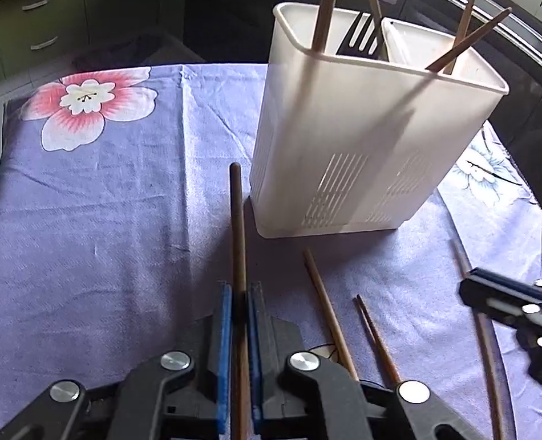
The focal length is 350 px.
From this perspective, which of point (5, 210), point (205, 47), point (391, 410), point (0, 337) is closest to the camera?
point (391, 410)

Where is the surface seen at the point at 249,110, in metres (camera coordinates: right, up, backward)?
(-0.022, 0.113, -0.351)

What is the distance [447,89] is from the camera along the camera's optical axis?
0.528 feet

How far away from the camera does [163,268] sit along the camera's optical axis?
9.37 inches

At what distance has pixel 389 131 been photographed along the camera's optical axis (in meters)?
0.184

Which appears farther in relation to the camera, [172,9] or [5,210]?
[172,9]

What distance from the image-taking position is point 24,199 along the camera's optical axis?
0.800 feet

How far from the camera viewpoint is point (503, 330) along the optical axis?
256mm

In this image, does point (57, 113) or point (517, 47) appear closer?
point (57, 113)

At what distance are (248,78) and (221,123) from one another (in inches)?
3.56

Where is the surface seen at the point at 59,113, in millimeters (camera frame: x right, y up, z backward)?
(-220, 112, -308)

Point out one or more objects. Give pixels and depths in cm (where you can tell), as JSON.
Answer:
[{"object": "white plastic utensil holder", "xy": [371, 137], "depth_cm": 18.6}, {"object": "thin curved stick", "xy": [488, 358], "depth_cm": 24.0}, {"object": "purple flowered tablecloth", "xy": [102, 222], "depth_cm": 24.8}, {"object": "dark wooden chopstick", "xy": [238, 233]}, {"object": "dark slotted spatula", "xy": [363, 33], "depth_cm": 18.8}]

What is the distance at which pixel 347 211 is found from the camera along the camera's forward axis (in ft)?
0.824

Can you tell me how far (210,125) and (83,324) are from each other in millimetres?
216

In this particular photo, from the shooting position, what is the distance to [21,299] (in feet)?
0.652

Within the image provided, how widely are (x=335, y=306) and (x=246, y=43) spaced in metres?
1.274

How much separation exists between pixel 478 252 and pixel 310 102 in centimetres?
25.3

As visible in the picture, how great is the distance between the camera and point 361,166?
0.208 m
